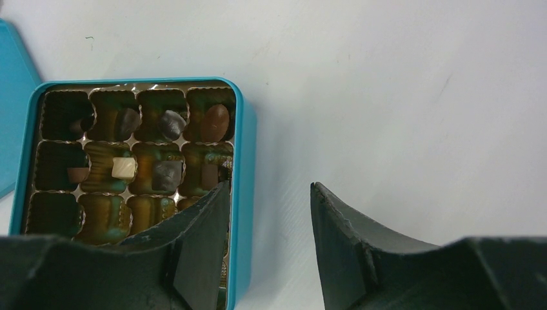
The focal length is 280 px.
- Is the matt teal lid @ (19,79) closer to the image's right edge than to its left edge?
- No
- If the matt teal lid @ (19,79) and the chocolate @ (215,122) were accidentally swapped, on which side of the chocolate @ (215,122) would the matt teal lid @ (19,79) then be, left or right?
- Right
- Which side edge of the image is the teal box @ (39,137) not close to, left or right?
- Right
